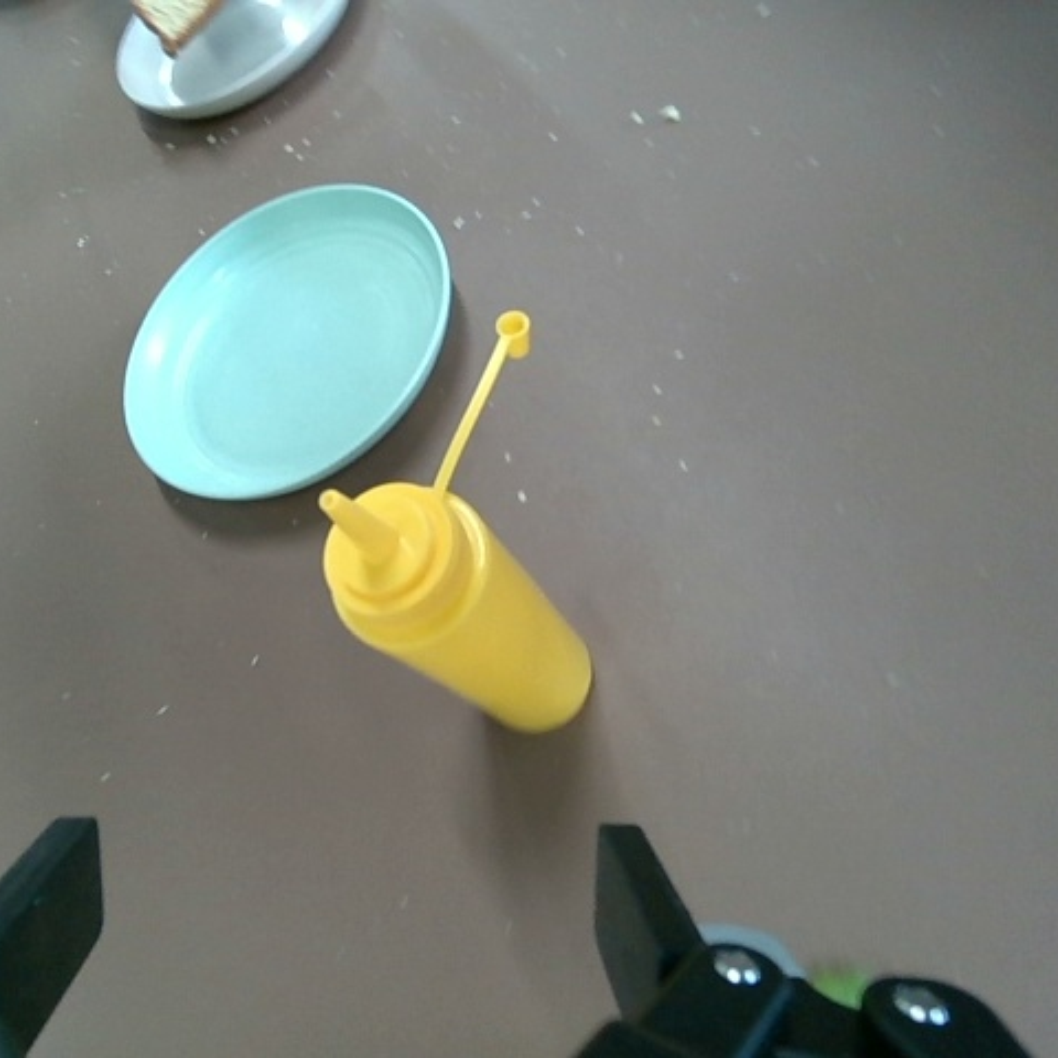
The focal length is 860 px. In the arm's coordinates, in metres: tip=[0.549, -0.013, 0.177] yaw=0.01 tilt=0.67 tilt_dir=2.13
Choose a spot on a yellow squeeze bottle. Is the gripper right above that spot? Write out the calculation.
Yellow squeeze bottle: pixel (430, 589)
Spot straight below the gripper: (570, 883)
Error right in the image ≈ 0.004 m
Error up in the image ≈ 0.064 m
Image right, in the arm's axes = (cos(yaw), sin(yaw)) = (cos(0.01), sin(0.01)) = (1.000, 0.010)
Image up, in the arm's axes = (-sin(yaw), cos(yaw)) = (-0.010, 1.000)
Move = error right × image right + error up × image up = 0.004 × (1.000, 0.010) + 0.064 × (-0.010, 1.000) = (0.003, 0.064) m
New position = tip + move = (0.549, -0.013) + (0.003, 0.064) = (0.552, 0.051) m
Length of the move = √(0.003² + 0.064²) = 0.064 m
Lined up (within 0.02 m)? 0.064 ≥ 0.02, so no
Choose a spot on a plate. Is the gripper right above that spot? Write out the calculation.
Plate: pixel (287, 342)
Spot straight below the gripper: (570, 883)
Error right in the image ≈ -0.132 m
Error up in the image ≈ 0.286 m
Image right, in the arm's axes = (cos(yaw), sin(yaw)) = (cos(0.01), sin(0.01)) = (1.000, 0.010)
Image up, in the arm's axes = (-sin(yaw), cos(yaw)) = (-0.010, 1.000)
Move = error right × image right + error up × image up = -0.132 × (1.000, 0.010) + 0.286 × (-0.010, 1.000) = (-0.135, 0.285) m
New position = tip + move = (0.549, -0.013) + (-0.135, 0.285) = (0.414, 0.272) m
Length of the move = √((-0.135)² + 0.285²) = 0.315 m
Lined up (within 0.02 m)? 0.315 ≥ 0.02, so no
